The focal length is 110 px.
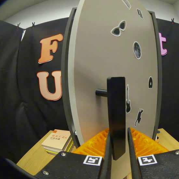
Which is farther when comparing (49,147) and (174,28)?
(174,28)

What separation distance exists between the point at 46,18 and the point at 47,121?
47.06 inches

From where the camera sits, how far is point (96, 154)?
0.273ft

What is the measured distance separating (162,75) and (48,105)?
1031mm

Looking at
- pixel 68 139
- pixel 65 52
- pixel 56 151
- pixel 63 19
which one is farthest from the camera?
pixel 63 19

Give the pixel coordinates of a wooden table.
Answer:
(34,158)

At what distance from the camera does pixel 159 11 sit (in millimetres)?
676

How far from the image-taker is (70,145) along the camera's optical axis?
2.030ft

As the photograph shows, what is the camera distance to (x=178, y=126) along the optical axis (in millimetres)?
741

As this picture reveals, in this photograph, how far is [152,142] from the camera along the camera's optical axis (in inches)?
3.18

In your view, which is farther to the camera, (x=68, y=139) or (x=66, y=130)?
(x=66, y=130)

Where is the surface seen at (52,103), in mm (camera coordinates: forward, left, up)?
(869, 327, -137)

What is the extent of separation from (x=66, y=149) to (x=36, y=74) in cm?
70.8

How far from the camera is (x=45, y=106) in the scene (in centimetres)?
88.8

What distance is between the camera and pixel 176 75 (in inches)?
27.59

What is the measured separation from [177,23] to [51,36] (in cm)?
127.4

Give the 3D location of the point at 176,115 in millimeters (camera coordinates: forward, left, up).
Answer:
(739, -801, -308)

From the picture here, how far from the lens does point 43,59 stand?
32.79 inches
